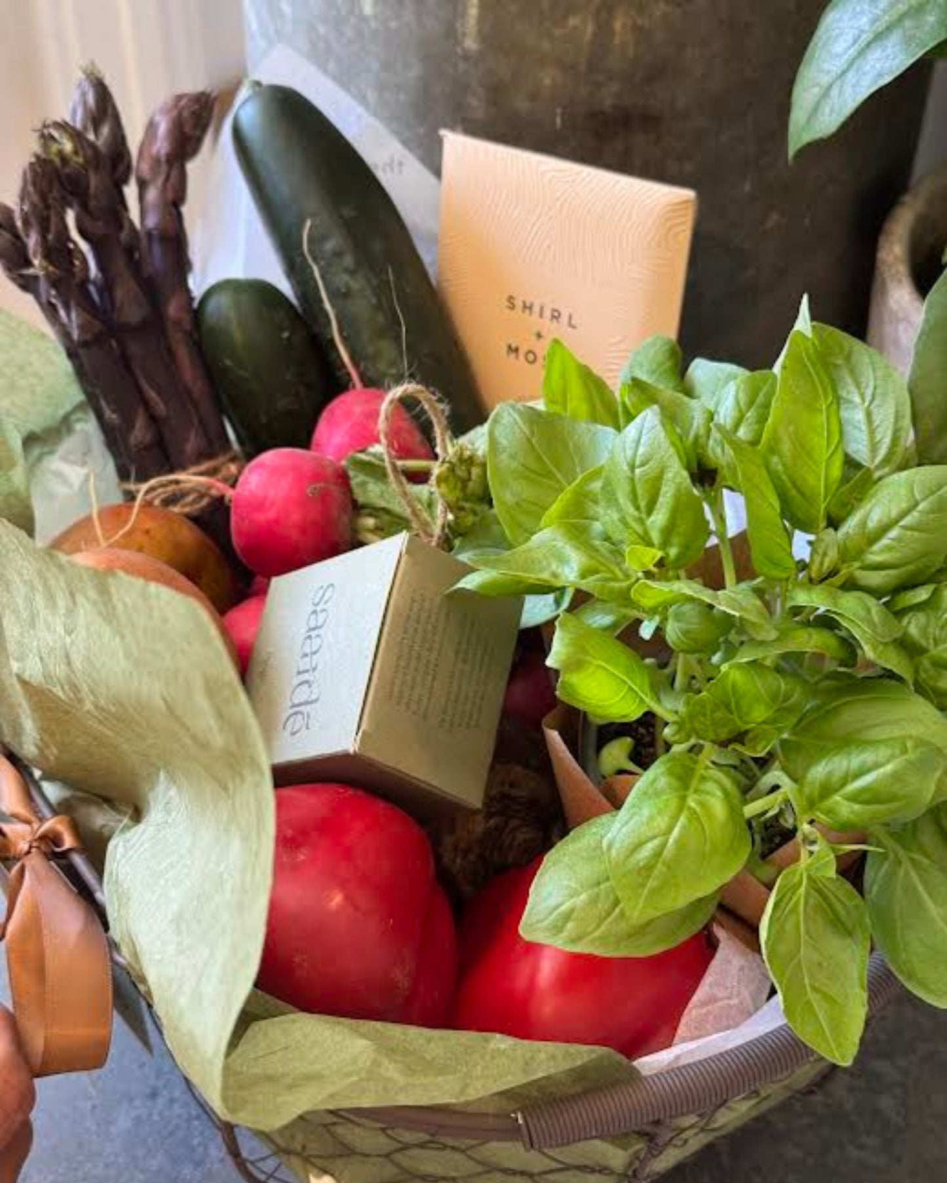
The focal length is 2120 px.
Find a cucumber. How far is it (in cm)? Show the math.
Position in the image: (349, 251)
Endpoints: (252, 92), (458, 431)
Apparent size = √((458 − 252)² + (431 − 92)²) = 397 px
Real size ≈ 16.8 cm
Distance from the camera = focal length × real size / apparent size = 2120 × 16.8 / 397 = 89.7 cm
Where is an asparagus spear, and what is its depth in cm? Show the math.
Position in the image: (171, 239)
Endpoints: (164, 104), (220, 452)
Apparent size = √((220 − 164)² + (452 − 104)²) = 352 px
Real size ≈ 14.2 cm
Distance from the camera = focal length × real size / apparent size = 2120 × 14.2 / 352 = 85.5 cm
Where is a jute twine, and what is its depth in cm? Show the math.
Position in the image: (396, 469)
Endpoints: (407, 382), (426, 542)
Apparent size = √((426 − 407)² + (542 − 382)²) = 161 px
Real size ≈ 5.6 cm
Distance from the camera = focal length × real size / apparent size = 2120 × 5.6 / 161 = 73.7 cm
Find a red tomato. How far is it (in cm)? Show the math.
Position in the image: (566, 980)
Endpoints: (462, 954), (682, 1011)
Apparent size = √((682 − 462)² + (1011 − 954)²) = 227 px
Real size ≈ 7.0 cm
Distance from the camera = focal length × real size / apparent size = 2120 × 7.0 / 227 = 65.4 cm
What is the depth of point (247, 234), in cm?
98.3
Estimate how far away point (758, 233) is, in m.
0.911
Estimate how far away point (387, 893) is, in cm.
65.3
